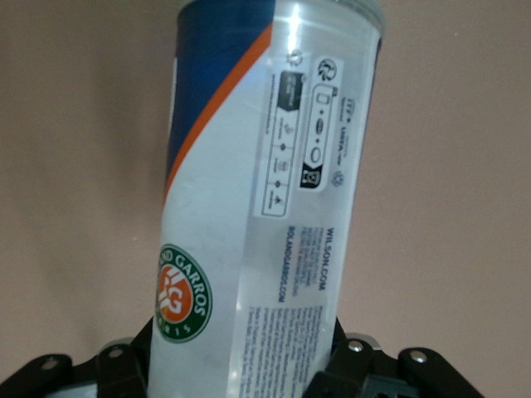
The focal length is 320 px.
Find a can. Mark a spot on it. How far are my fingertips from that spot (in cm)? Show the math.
Where the fingertips would meet: pixel (246, 317), depth ≈ 16.4 cm
Can: pixel (274, 75), depth ≈ 9.1 cm
Forward = object depth - fingertip depth = 9.1 - 16.4 = -7.3 cm
Right of the fingertips ≈ 1.3 cm
Down from the fingertips ≈ -9.5 cm
Total distance = √(forward² + right² + down²) = √((-7.3)² + 1.3² + (-9.5)²) = 12.1 cm
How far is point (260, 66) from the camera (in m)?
0.091
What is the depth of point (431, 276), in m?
0.220
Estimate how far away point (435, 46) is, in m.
0.198
